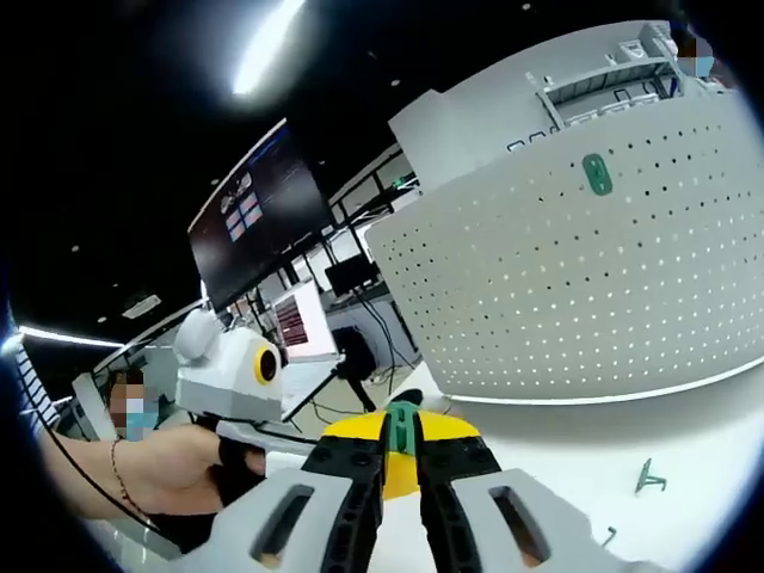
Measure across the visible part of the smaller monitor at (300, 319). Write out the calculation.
True span ~ 23.1 cm
Edge pixels: (291, 289), (314, 359)
Span in pixels = sqrt((314 - 291)**2 + (359 - 289)**2) = 74 px
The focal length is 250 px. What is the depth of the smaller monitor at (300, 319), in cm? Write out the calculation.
Distance = focal length * true span / span in pixels = 250 * 23.1 / 74 = 78.0 cm
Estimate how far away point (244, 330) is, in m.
0.148
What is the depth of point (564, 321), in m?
0.274
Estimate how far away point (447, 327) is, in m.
0.410
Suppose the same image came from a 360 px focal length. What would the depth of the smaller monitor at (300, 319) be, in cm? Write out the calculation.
Distance = focal length * true span / span in pixels = 360 * 23.1 / 74 = 112.4 cm
